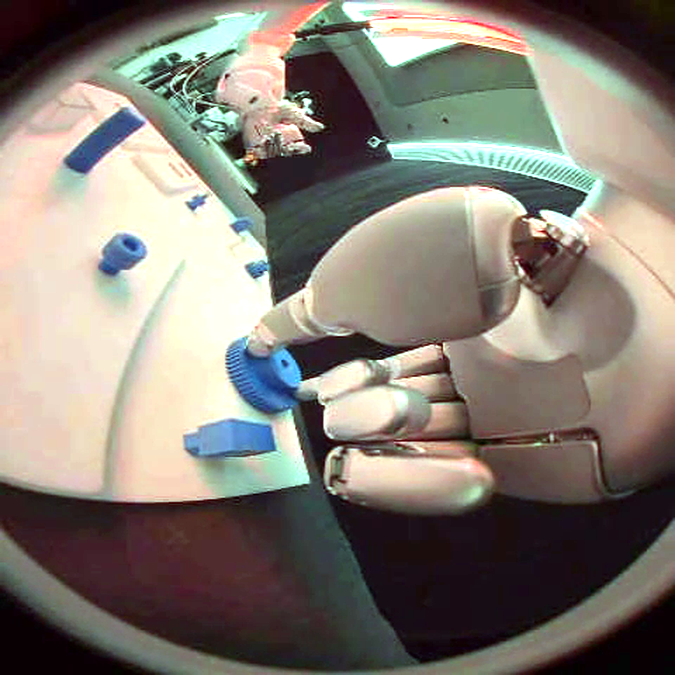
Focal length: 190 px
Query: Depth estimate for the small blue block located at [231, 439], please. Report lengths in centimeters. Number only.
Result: 6.2
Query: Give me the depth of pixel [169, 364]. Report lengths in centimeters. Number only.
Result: 8.1
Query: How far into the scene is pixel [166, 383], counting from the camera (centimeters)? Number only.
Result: 7.5
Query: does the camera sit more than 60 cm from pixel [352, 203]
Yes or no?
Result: Yes
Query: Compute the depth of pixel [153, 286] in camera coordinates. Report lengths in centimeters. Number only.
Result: 7.7
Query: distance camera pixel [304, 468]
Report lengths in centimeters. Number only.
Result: 12.6
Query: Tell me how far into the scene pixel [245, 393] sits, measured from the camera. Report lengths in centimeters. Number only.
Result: 11.6
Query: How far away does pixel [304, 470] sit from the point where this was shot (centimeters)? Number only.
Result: 12.4
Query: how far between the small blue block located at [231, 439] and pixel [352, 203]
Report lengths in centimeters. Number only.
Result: 166.2
